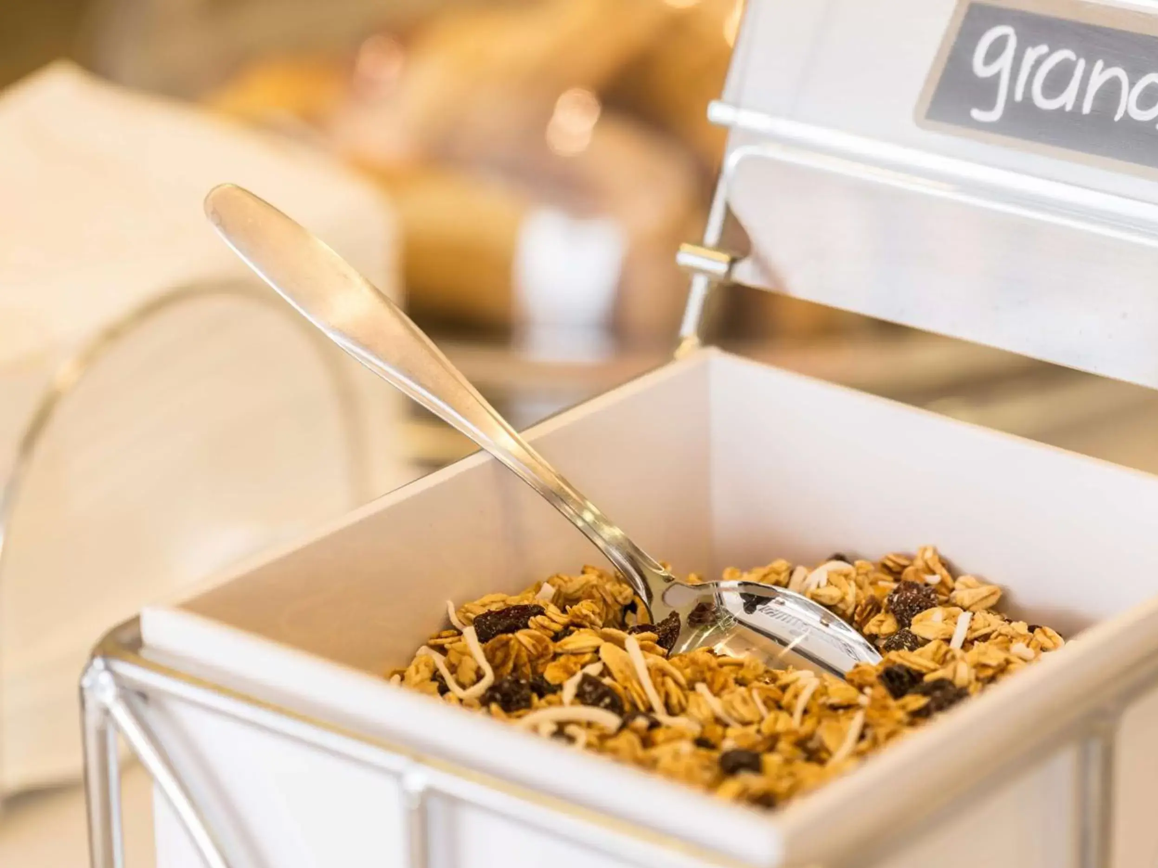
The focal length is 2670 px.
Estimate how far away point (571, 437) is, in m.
0.632
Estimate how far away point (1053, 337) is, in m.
0.640
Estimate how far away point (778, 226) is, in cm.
68.6
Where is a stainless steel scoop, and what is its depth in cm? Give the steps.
Position in the image: (476, 419)
Edges: (209, 202), (844, 670)
Apparent size = √((844 - 209)² + (670 - 202)²) = 789 px
Actual size ≈ 18.0 cm
Depth = focal length × actual size / apparent size = 2670 × 18.0 / 789 = 60.9 cm
